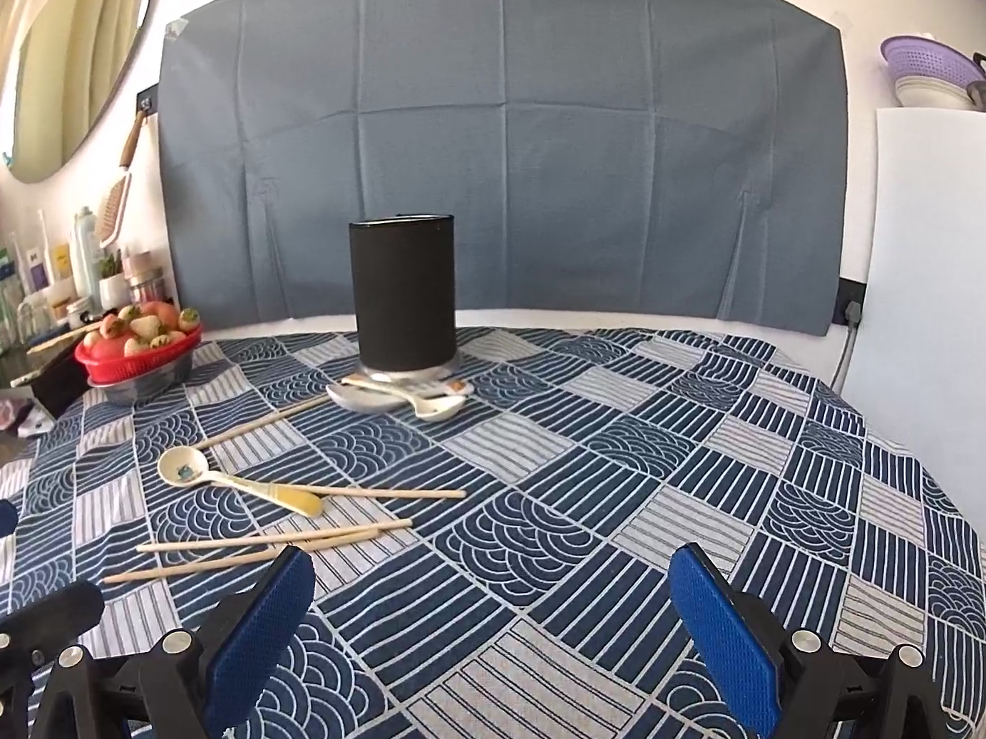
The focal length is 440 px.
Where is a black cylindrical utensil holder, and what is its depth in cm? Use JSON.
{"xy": [401, 256], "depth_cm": 37.1}
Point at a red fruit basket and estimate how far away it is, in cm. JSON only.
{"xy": [124, 368], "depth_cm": 35.3}
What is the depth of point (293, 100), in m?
0.46
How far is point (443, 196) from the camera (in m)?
0.54
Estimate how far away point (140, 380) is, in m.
0.38
